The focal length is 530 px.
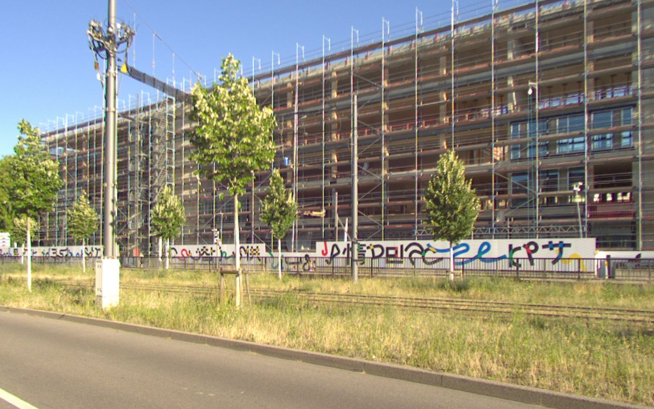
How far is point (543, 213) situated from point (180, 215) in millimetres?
27281

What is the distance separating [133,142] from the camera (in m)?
69.9

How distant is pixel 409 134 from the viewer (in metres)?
48.7

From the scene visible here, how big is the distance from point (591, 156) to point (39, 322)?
40.3 m

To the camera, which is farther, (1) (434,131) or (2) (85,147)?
(2) (85,147)

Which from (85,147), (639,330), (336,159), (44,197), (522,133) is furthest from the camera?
(85,147)

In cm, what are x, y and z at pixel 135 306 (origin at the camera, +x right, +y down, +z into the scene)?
(-432, 223, 1150)

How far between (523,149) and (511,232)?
21.4 feet

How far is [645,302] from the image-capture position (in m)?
18.1

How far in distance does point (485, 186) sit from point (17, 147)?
1715 inches

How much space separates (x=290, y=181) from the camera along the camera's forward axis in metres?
56.0

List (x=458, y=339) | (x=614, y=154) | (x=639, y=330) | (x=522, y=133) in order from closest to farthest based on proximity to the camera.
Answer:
1. (x=458, y=339)
2. (x=639, y=330)
3. (x=614, y=154)
4. (x=522, y=133)

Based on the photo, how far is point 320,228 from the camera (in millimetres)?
53300

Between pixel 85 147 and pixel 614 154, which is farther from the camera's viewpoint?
pixel 85 147

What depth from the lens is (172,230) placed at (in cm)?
3574

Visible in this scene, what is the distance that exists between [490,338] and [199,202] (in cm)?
5615

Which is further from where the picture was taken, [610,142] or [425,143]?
[425,143]

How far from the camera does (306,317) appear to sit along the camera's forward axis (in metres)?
11.1

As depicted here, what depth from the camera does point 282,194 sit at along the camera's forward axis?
3080 cm

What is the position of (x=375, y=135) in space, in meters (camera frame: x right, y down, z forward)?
(4.10, -5.91, 49.02)

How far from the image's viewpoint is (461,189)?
24920 mm

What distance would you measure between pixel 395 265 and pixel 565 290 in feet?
62.7

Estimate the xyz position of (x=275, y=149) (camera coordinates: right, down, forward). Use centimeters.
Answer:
(-130, -131, 1324)
